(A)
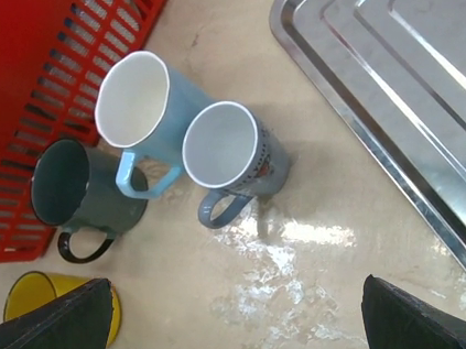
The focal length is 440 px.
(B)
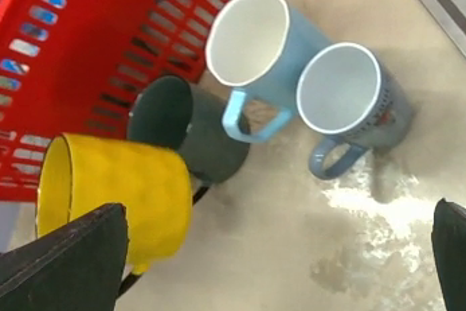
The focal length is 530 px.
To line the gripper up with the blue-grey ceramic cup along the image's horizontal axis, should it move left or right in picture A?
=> Left.
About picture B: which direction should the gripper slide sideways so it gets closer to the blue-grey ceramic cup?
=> Right.
